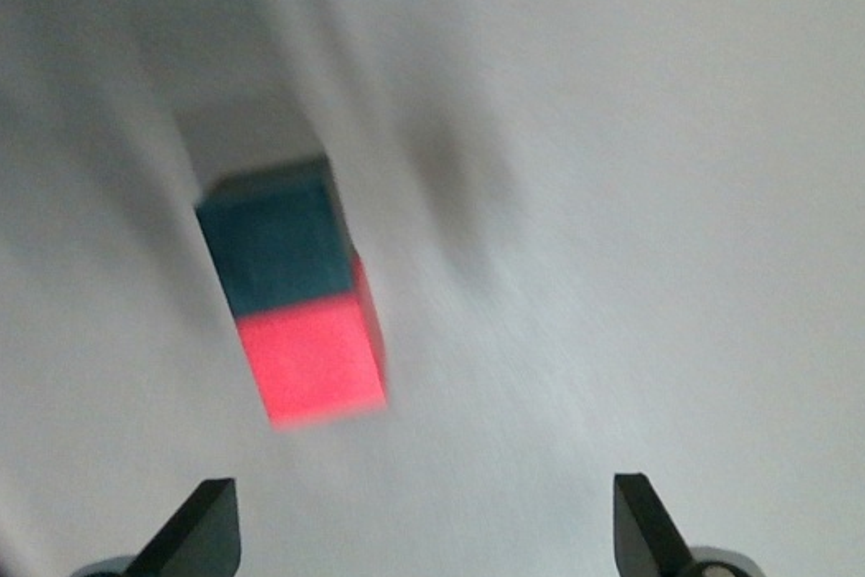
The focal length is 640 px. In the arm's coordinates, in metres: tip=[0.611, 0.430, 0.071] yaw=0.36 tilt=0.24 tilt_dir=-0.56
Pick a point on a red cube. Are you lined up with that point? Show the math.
Red cube: pixel (313, 360)
Going straight down, the gripper lands at: (408, 364)
Offset right in the picture ≈ -0.028 m
Offset up in the picture ≈ 0.024 m
Picture right, in the arm's axes = (cos(yaw), sin(yaw)) = (cos(0.36), sin(0.36)) = (0.936, 0.352)
Picture up, in the arm's axes = (-sin(yaw), cos(yaw)) = (-0.352, 0.936)
Move = offset right * picture right + offset up * picture up = -0.028 * (0.936, 0.352) + 0.024 * (-0.352, 0.936) = (-0.035, 0.013) m
Target = tip + move = (0.611, 0.430) + (-0.035, 0.013) = (0.576, 0.443) m
Distance to move = sqrt((-0.035)^2 + 0.013^2) = 0.037 m
Lined up (within 0.02 m)? 0.037 >= 0.02, so no
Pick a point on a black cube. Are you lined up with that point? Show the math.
Black cube: pixel (279, 241)
Going straight down, the gripper lands at: (408, 364)
Offset right in the picture ≈ -0.035 m
Offset up in the picture ≈ 0.059 m
Picture right, in the arm's axes = (cos(yaw), sin(yaw)) = (cos(0.36), sin(0.36)) = (0.936, 0.352)
Picture up, in the arm's axes = (-sin(yaw), cos(yaw)) = (-0.352, 0.936)
Move = offset right * picture right + offset up * picture up = -0.035 * (0.936, 0.352) + 0.059 * (-0.352, 0.936) = (-0.054, 0.043) m
Target = tip + move = (0.611, 0.430) + (-0.054, 0.043) = (0.557, 0.473) m
Distance to move = sqrt((-0.054)^2 + 0.043^2) = 0.069 m
Lined up (within 0.02 m)? 0.069 >= 0.02, so no
